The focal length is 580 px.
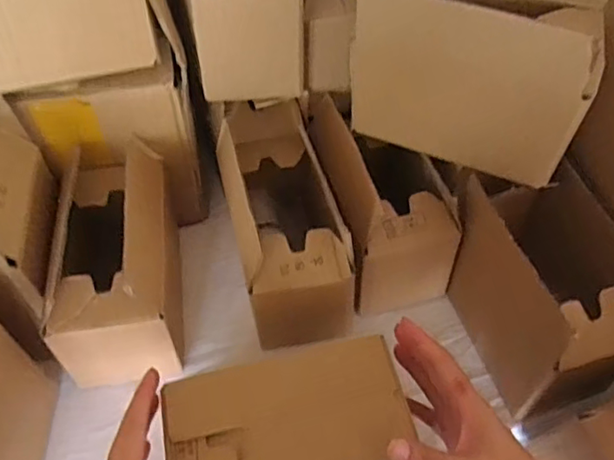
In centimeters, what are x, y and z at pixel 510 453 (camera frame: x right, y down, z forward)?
(13.7, 15.0, 38.0)

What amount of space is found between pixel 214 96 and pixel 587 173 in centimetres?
34.1

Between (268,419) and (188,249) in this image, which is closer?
(268,419)

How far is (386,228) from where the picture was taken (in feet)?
1.714

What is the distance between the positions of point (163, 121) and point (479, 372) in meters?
0.390

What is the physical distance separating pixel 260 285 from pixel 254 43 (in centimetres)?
21.3

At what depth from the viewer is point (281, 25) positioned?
0.501 meters

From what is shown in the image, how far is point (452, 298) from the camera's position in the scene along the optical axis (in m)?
0.599

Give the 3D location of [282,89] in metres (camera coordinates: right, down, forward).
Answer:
(-0.023, -0.132, 0.545)

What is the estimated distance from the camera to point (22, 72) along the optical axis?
0.469 meters

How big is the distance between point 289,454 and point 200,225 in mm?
329

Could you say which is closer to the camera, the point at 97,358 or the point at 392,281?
the point at 97,358

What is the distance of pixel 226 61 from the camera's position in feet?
1.711

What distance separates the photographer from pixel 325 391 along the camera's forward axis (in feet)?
1.410

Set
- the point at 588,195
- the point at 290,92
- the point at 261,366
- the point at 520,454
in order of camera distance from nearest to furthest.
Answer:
1. the point at 520,454
2. the point at 261,366
3. the point at 588,195
4. the point at 290,92

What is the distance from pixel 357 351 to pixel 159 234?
8.14 inches

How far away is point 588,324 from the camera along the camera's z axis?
447mm

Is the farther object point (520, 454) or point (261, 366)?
point (261, 366)

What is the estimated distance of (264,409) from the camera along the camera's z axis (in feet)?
1.392

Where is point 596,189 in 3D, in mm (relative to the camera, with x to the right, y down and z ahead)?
(244, -34, 478)

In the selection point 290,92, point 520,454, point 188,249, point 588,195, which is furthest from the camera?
point 188,249

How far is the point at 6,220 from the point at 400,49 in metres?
0.336

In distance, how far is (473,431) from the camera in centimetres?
38.6
